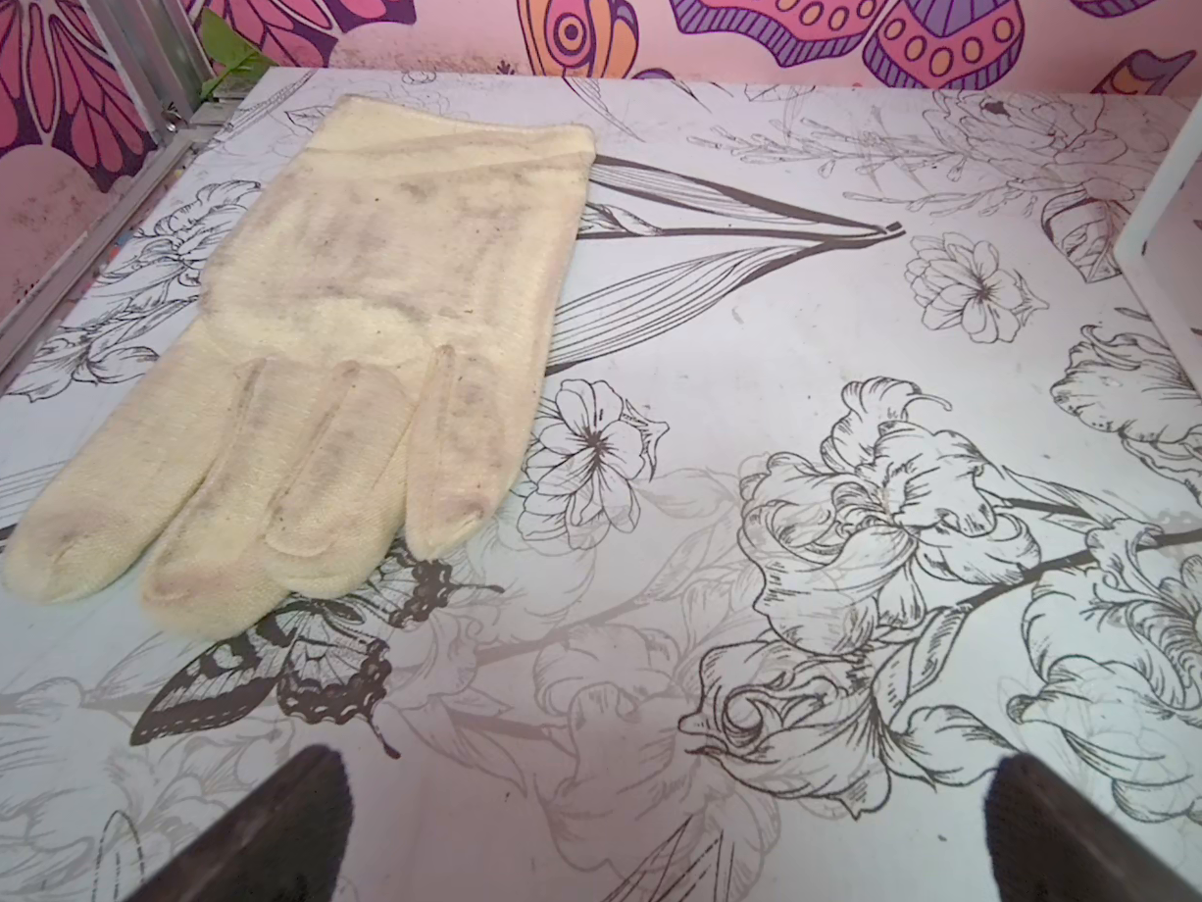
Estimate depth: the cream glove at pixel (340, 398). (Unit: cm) 21
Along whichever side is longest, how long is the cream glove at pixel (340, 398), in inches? 10
